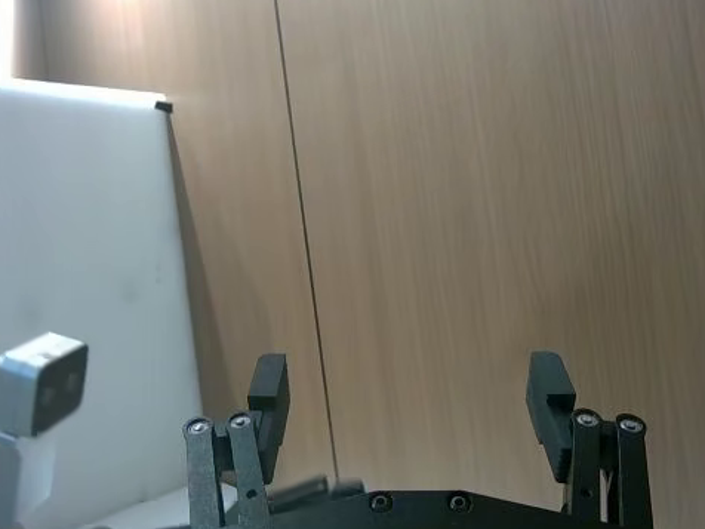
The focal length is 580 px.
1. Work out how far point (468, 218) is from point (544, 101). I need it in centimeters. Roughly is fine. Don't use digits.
fourteen centimetres
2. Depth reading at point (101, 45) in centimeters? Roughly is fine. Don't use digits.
one hundred sixteen centimetres
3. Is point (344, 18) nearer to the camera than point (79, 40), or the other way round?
point (344, 18)
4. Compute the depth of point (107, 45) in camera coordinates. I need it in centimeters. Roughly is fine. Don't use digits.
one hundred fourteen centimetres
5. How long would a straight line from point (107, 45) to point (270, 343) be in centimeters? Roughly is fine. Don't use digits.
seventy-one centimetres
